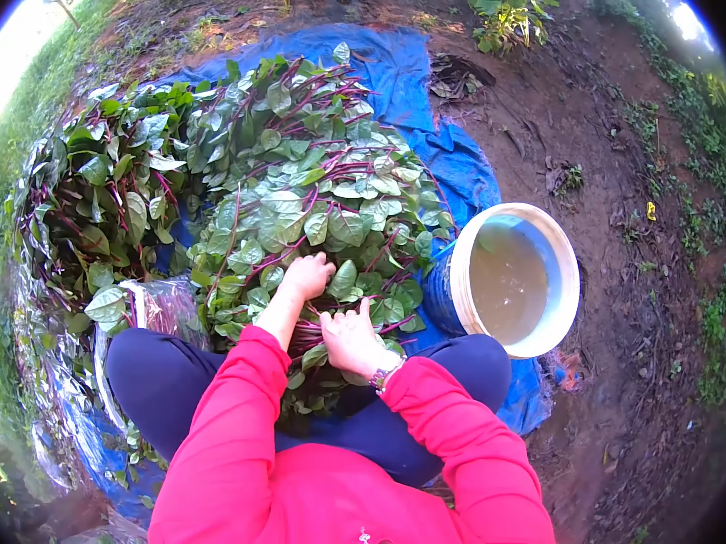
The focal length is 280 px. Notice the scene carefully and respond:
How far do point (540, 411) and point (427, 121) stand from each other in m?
1.049

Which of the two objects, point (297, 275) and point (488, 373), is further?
point (297, 275)

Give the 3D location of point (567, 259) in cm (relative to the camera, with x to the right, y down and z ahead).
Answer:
(44.9, -3.1, 49.4)

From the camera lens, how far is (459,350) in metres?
0.380

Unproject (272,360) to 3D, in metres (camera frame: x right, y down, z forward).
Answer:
(-0.117, 0.115, 0.337)

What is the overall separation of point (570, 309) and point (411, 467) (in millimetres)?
457

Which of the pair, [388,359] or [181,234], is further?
[181,234]

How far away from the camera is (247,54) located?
0.781 metres

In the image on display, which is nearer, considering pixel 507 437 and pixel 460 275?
pixel 507 437

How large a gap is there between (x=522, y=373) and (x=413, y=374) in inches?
24.92

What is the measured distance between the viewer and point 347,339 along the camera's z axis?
1.300 feet

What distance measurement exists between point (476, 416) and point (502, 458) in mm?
66

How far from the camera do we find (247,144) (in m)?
0.606

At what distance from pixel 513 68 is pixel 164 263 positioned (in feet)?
5.480

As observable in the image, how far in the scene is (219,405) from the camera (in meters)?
0.238

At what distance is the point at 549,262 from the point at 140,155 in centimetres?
98.7

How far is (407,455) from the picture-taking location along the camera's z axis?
349 millimetres

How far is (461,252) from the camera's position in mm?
467

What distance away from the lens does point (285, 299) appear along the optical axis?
17.05 inches

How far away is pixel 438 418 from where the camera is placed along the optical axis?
0.979 feet

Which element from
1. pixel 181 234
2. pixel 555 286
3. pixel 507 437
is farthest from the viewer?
pixel 181 234

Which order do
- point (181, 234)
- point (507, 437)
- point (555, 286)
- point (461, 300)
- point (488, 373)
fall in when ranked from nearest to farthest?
point (507, 437), point (488, 373), point (461, 300), point (555, 286), point (181, 234)

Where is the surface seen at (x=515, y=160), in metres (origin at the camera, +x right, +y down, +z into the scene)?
(0.576, -0.422, 0.880)
